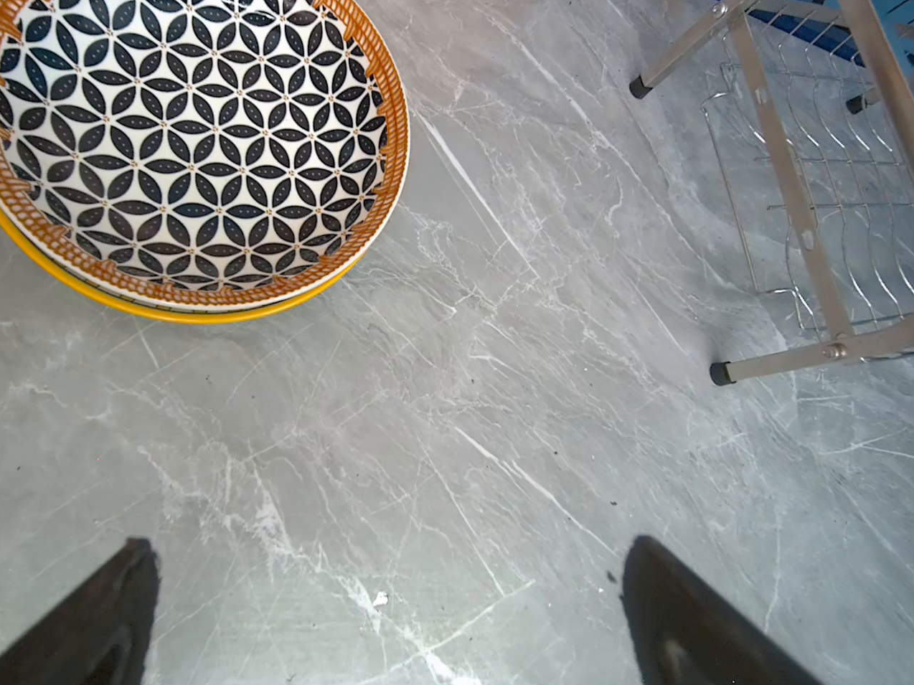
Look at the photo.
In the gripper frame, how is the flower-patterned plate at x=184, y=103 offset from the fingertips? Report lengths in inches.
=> left by 4.6 in, up by 2.1 in and forward by 8.6 in
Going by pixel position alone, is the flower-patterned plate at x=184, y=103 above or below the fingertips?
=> above
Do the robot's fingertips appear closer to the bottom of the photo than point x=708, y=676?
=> no
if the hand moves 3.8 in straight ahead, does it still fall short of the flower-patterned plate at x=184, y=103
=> yes
